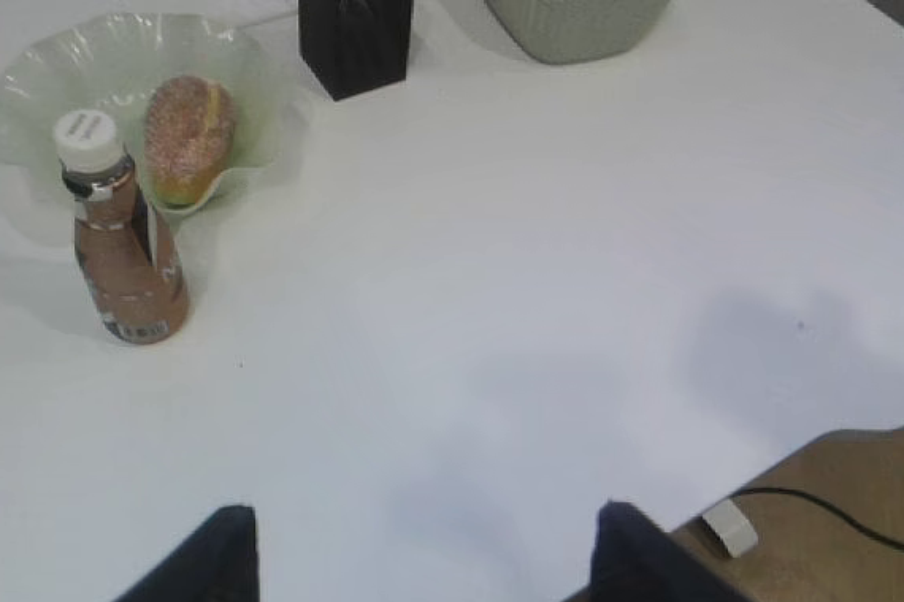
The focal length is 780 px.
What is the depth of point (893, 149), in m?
0.682
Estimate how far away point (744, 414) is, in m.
0.527
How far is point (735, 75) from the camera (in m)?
0.723
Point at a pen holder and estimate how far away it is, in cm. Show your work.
Pixel: (356, 40)
Edges: (300, 49), (408, 49)
Size in the image = 408 − 300 = 108 px
Actual size ≈ 9.6 cm
Distance = focal length × actual size ÷ size in the image = 780 × 9.6 ÷ 108 = 69.3 cm
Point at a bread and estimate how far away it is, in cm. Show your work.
Pixel: (191, 114)
Edges: (190, 76), (190, 203)
Size in the image = 203 − 76 = 127 px
Actual size ≈ 9.3 cm
Distance = focal length × actual size ÷ size in the image = 780 × 9.3 ÷ 127 = 57.1 cm
